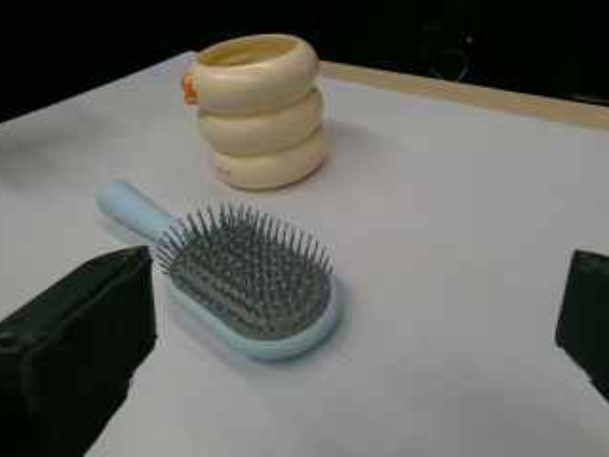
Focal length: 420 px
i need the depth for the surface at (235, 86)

27.9 cm

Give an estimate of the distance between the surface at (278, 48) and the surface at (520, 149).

21.4 cm

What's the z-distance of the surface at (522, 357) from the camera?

19.4 cm

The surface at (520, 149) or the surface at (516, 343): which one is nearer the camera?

The surface at (516, 343)

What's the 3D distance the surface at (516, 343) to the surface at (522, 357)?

0.7 cm

